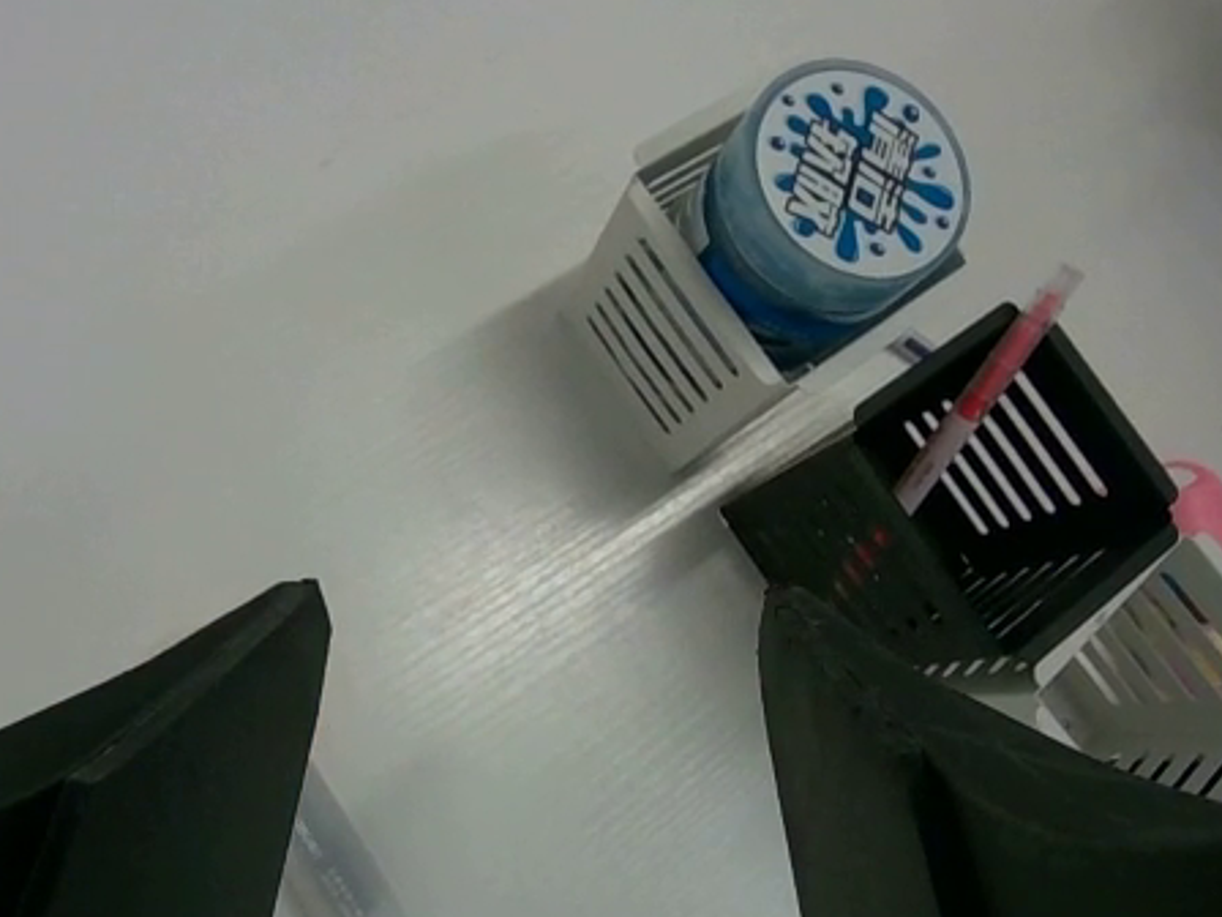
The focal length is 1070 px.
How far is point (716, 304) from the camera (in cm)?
29.7
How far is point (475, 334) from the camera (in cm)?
38.8
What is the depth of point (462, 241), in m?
0.394
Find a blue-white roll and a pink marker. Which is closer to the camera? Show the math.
Blue-white roll: pixel (833, 208), depth ≈ 26.9 cm
Pink marker: pixel (1035, 323), depth ≈ 31.1 cm
Compare the depths: 26.9 < 31.1
Answer: blue-white roll
